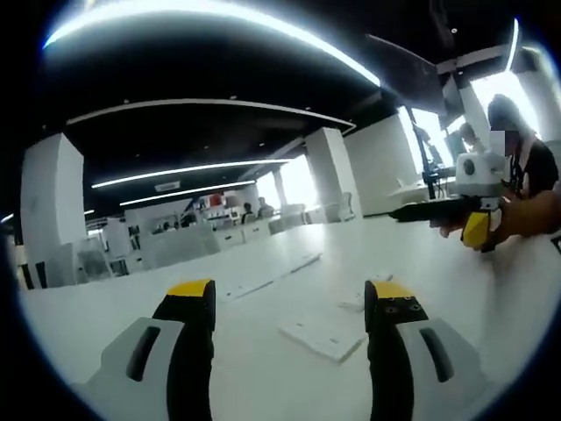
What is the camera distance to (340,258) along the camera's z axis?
47.6cm

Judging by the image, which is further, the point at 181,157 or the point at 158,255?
the point at 181,157

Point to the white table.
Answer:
[491,307]

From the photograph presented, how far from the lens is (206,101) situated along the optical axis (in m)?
2.333

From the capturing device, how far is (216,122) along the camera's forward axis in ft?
9.984

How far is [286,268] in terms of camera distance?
49.0 cm

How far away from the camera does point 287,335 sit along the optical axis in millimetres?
211

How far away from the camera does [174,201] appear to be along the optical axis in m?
4.809

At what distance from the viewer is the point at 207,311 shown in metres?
0.079

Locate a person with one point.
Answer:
(521,167)

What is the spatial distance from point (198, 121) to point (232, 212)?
9.071ft

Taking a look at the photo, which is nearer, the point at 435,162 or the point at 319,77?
the point at 435,162

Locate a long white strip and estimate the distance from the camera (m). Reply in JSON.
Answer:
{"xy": [263, 282], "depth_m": 0.424}

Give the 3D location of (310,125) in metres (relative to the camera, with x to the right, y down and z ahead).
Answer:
(0.555, -2.068, 4.409)

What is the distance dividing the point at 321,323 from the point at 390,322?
0.618ft

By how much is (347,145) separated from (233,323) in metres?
5.392

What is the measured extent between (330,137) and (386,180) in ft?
5.835

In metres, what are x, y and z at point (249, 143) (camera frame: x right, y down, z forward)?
(-0.970, -1.553, 4.292)

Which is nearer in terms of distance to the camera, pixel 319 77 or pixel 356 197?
pixel 319 77

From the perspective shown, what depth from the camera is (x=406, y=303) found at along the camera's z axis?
74 millimetres
